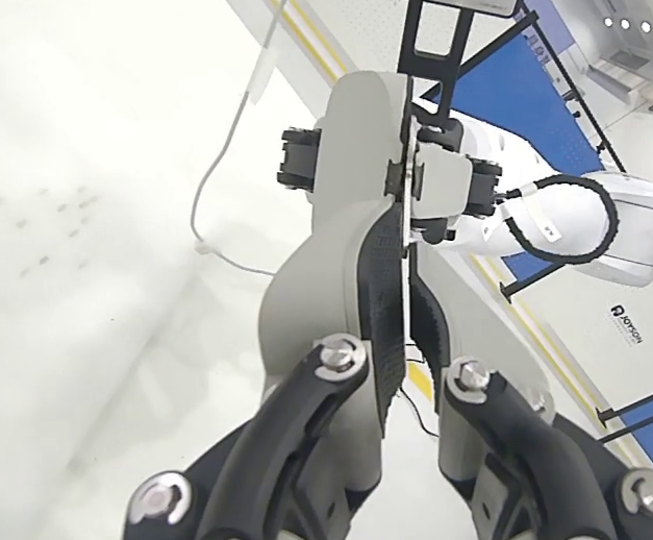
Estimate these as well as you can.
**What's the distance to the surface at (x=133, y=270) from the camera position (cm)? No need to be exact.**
The surface at (x=133, y=270) sits about 36cm away.

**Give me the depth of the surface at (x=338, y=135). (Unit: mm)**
Maybe 162mm.

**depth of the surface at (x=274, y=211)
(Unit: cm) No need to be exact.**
Somewhere near 54cm.

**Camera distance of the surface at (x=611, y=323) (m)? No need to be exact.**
Its depth is about 3.83m.

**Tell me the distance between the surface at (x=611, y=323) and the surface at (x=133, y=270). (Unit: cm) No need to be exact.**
Estimated: 430cm.

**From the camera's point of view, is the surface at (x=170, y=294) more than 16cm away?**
yes

